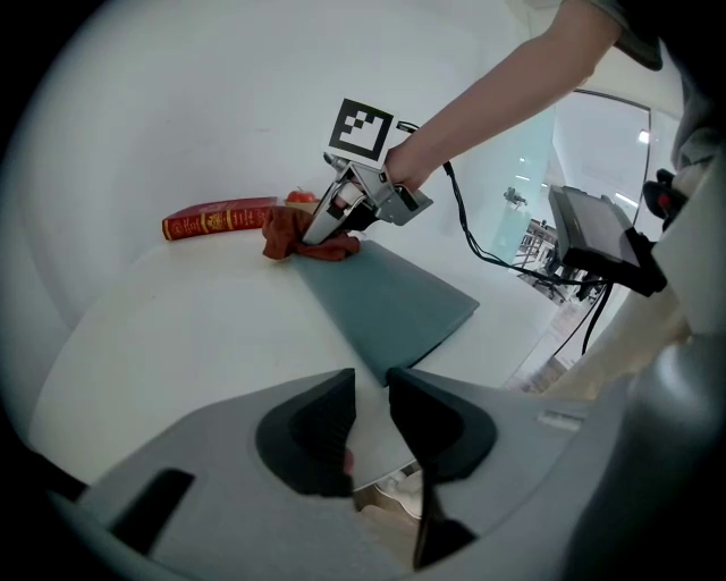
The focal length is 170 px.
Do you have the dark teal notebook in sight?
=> yep
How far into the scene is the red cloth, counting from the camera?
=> 210 mm
